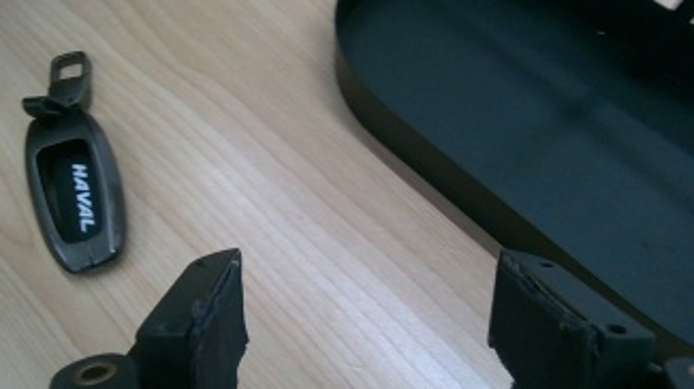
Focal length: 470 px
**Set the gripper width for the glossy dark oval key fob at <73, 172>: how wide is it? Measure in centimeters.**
3.9 cm

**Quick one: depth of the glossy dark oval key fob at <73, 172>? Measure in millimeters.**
224 mm

